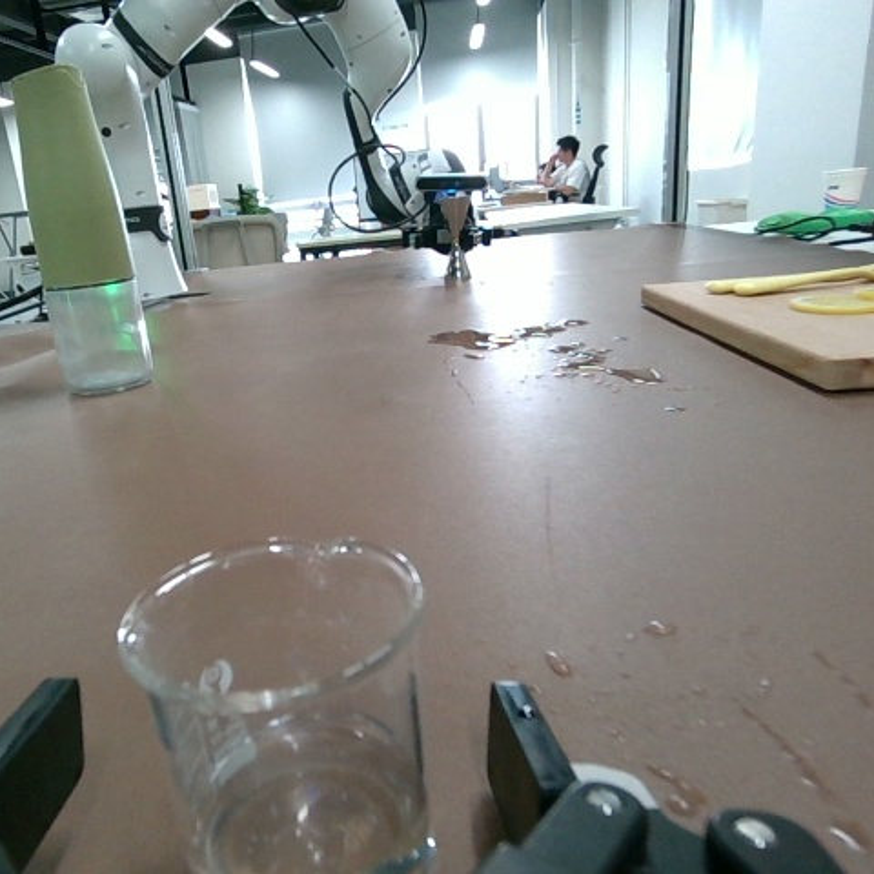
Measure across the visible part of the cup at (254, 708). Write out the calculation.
Real span ≈ 6.5 cm
Edges: (154, 712), (418, 702)
Apparent span = √((418 − 154)² + (712 − 702)²) = 264 px
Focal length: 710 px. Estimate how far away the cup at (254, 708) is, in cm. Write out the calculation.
Depth = focal length × real span / apparent span = 710 × 6.5 / 264 = 17.5 cm
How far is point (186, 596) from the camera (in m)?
0.23
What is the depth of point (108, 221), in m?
0.52
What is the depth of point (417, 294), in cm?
89.6
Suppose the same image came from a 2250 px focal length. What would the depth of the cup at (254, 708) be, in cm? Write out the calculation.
Depth = focal length × real span / apparent span = 2250 × 6.5 / 264 = 55.4 cm
